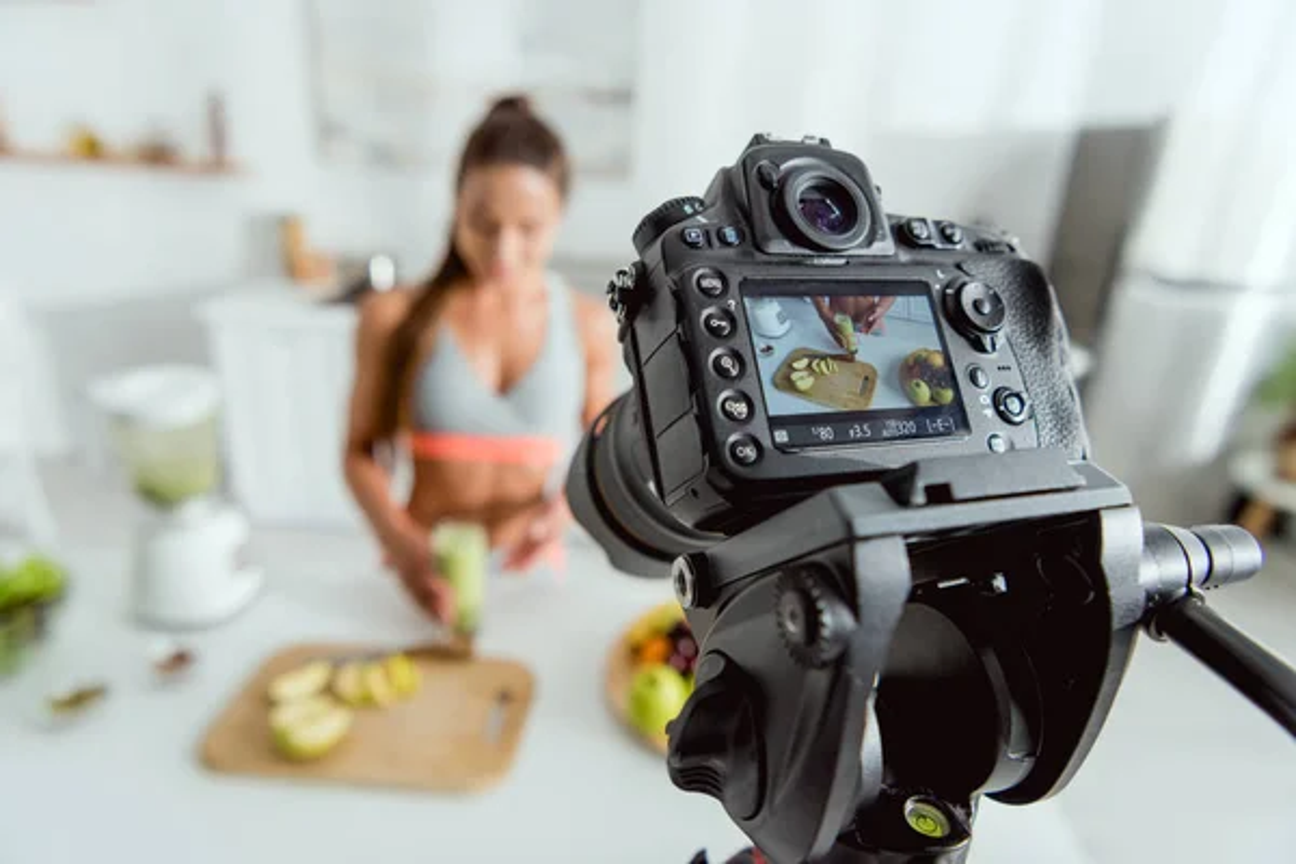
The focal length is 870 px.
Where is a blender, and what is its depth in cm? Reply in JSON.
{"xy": [178, 497], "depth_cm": 118.4}
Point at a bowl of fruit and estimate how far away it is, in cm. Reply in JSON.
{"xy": [653, 672], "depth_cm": 92.9}
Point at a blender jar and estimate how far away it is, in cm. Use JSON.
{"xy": [165, 430], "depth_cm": 121.9}
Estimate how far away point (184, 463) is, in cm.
119.9
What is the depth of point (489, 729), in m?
0.94
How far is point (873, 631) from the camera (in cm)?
36.0
